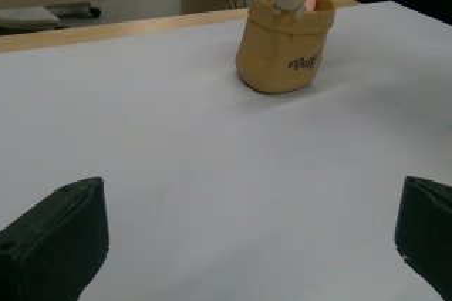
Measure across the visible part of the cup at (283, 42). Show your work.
True size ≈ 7.6 cm
Endpoints: (243, 32), (322, 53)
Apparent size = sqrt((322 - 243)^2 + (53 - 32)^2) = 82 px
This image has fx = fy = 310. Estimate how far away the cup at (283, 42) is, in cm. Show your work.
Distance from the camera = focal length * true size / apparent size = 310 * 7.6 / 82 = 28.7 cm
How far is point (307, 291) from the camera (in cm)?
16.4
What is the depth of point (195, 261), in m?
0.170
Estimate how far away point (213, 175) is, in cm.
21.9
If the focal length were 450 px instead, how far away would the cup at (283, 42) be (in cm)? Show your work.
Distance from the camera = focal length * true size / apparent size = 450 * 7.6 / 82 = 41.7 cm
